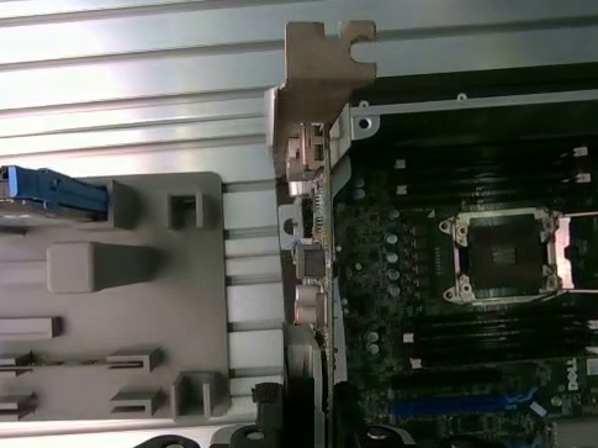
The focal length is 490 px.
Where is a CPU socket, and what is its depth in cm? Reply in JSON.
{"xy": [503, 247], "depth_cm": 39.0}
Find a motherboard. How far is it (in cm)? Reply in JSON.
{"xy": [507, 274], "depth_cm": 39.0}
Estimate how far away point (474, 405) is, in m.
0.389
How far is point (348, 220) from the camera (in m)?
0.394
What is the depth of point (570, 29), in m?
0.411
